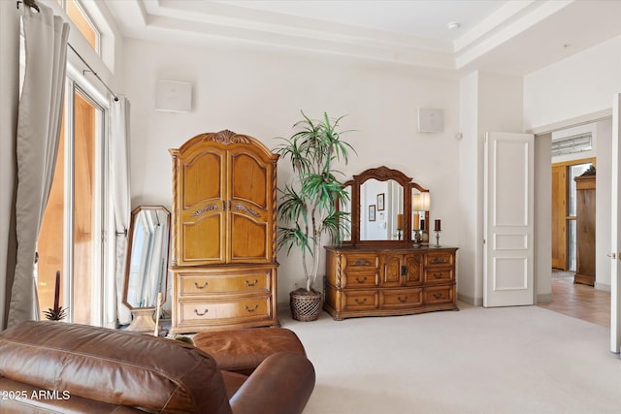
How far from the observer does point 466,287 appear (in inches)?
199

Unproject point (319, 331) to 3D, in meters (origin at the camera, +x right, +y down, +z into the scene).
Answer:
(0.10, 1.29, 3.76)

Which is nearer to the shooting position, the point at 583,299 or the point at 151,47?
the point at 151,47

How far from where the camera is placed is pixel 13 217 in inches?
67.1

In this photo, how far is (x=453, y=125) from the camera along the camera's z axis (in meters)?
5.18

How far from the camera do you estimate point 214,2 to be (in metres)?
3.83

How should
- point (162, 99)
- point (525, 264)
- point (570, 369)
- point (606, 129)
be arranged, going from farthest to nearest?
point (606, 129) → point (525, 264) → point (162, 99) → point (570, 369)

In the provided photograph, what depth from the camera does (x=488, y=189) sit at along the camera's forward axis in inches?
185

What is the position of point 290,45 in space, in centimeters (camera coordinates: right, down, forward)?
(-23, -187, 418)

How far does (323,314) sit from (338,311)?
32 cm

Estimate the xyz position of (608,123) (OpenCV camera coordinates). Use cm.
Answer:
(479, -134, 582)

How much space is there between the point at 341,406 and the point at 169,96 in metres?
3.57

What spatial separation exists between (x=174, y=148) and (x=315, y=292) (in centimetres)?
226

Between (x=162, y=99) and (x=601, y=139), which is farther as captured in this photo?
(x=601, y=139)

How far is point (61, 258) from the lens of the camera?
2.69 metres

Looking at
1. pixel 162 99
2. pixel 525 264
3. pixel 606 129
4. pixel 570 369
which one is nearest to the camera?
pixel 570 369

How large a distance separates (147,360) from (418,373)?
241 centimetres

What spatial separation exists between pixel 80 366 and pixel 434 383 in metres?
2.38

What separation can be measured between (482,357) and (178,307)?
2.83 meters

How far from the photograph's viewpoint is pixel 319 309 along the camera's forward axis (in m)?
4.34

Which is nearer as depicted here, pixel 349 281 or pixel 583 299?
pixel 349 281

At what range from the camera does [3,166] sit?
1.63m

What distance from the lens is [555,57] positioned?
4.44 m
